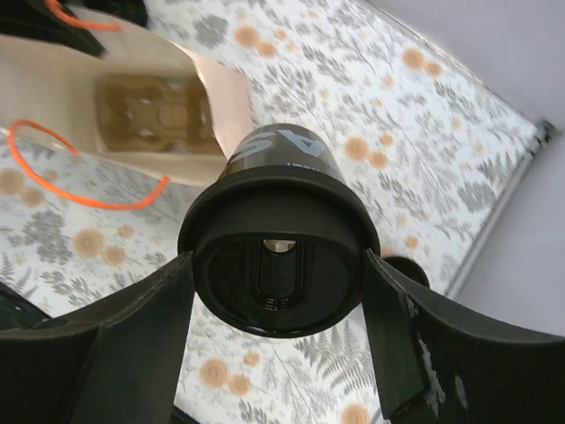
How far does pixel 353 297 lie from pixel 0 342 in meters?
0.12

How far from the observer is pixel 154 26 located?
0.56 m

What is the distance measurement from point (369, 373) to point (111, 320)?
1.686ft

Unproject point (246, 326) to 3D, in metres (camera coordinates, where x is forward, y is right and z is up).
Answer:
(0.157, -0.016, -0.050)

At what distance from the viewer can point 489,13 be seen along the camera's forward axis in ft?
1.73

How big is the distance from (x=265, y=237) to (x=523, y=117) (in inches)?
26.84

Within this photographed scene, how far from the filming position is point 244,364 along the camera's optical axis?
498mm

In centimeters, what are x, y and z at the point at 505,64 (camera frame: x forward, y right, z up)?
(58.0, 37.7, 25.5)

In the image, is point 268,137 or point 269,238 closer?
point 269,238

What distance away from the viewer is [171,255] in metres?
0.51

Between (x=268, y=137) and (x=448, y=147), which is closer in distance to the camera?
(x=268, y=137)

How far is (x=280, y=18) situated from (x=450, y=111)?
33.6 centimetres

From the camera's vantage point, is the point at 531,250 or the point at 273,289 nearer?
the point at 273,289

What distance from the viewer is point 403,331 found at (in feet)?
0.32

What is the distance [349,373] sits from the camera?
1.680 feet

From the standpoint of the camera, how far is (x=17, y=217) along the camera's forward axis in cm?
49.4

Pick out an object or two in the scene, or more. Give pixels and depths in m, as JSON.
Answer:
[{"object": "lidded coffee cup", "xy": [281, 169], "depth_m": 0.136}]

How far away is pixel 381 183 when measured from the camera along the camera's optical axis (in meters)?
0.56
